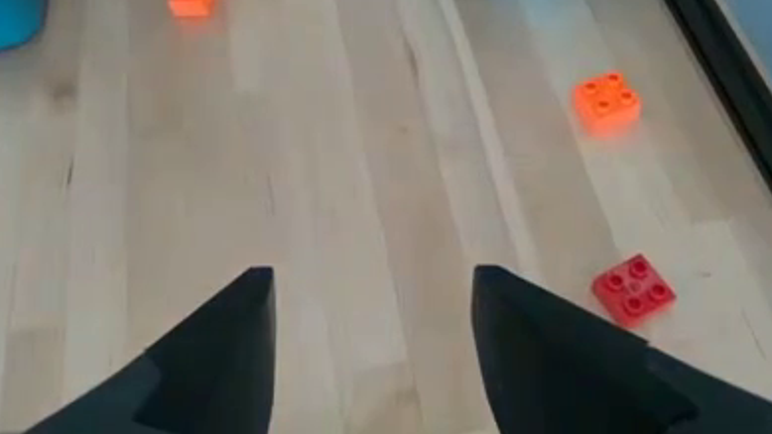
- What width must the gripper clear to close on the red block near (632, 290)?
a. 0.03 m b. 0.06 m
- a. 0.03 m
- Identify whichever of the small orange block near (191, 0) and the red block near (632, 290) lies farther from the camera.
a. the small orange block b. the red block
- a. the small orange block
